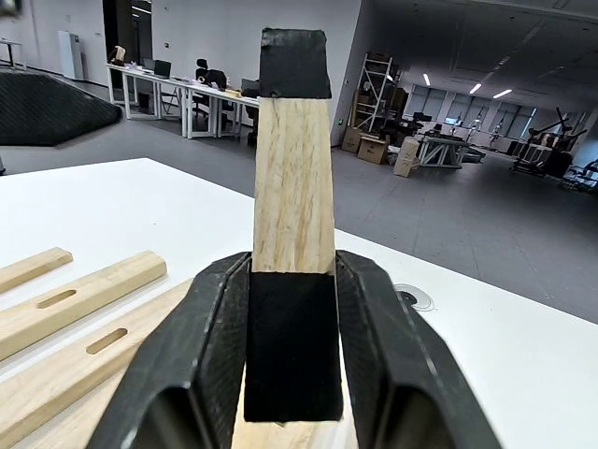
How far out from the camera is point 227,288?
0.079 metres

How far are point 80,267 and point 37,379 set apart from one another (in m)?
0.172

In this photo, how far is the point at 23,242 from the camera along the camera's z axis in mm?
356

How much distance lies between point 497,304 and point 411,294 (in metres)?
0.135

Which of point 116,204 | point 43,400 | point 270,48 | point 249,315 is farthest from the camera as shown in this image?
point 116,204

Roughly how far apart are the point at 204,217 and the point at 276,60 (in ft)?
1.369

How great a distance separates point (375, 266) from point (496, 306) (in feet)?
1.432

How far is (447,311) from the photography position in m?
0.386

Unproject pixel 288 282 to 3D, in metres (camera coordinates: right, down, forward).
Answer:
(-0.002, 0.013, 0.091)

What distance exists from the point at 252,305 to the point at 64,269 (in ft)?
1.140

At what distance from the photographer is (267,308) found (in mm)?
89

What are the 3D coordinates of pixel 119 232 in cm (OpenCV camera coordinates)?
(-25.6, -1.5, 41.4)

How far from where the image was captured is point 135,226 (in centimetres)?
43.5

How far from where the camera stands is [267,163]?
0.104m

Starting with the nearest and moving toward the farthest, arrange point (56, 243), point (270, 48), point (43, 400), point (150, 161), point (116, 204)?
point (270, 48), point (43, 400), point (56, 243), point (116, 204), point (150, 161)

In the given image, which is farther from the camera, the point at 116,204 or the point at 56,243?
the point at 116,204

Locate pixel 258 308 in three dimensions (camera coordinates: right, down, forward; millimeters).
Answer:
(-12, 20, 89)

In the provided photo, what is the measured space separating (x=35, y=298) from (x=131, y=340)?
110 millimetres

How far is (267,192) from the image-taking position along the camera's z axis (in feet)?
0.330

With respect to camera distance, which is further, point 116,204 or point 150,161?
point 150,161

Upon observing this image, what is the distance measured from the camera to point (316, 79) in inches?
4.57

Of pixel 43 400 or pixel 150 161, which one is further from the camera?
pixel 150 161

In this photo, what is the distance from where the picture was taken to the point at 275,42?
0.118 meters
